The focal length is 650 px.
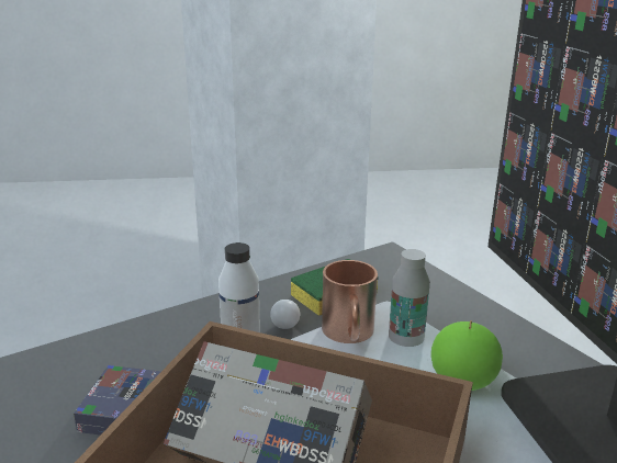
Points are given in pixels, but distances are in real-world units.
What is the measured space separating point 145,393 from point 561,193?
0.50m

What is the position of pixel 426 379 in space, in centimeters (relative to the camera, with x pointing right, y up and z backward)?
(12.1, -15.1, -66.9)

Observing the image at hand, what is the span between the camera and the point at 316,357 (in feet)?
2.33

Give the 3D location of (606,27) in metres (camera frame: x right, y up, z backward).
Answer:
(0.291, 0.199, -0.642)

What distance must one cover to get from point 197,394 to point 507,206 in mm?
471

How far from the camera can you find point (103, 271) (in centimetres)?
233.5

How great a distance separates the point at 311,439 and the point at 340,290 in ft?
0.86

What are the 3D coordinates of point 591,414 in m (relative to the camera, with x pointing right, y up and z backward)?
(0.308, -0.199, -0.714)

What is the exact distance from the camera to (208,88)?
1764 mm

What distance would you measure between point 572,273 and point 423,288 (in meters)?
0.17

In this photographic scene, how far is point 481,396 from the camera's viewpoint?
0.76 metres

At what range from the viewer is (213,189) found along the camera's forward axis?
1.89m

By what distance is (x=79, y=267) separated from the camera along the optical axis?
2.36 metres

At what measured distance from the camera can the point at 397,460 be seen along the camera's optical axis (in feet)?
2.16

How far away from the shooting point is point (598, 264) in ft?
2.25

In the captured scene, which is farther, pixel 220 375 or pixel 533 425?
pixel 533 425

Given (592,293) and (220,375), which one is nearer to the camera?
(220,375)

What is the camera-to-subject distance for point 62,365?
0.80 metres

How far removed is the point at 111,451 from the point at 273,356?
0.21 meters

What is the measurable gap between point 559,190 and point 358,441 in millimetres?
362
